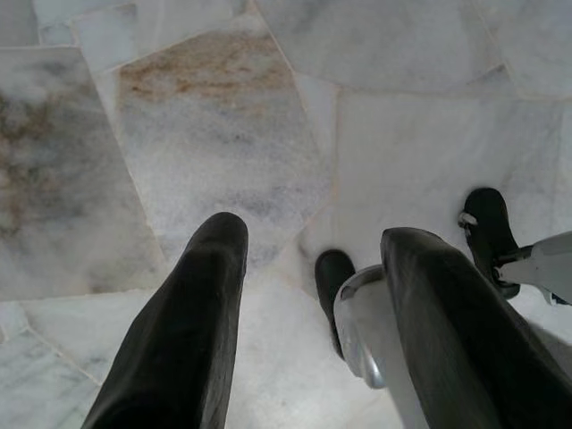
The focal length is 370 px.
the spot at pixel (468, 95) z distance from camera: 0.611 m
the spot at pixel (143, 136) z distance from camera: 0.604 m
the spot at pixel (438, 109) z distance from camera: 0.611 m
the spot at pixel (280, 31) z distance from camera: 0.595 m
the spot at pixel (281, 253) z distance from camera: 0.621 m
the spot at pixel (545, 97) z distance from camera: 0.615 m
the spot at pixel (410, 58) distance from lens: 0.603 m
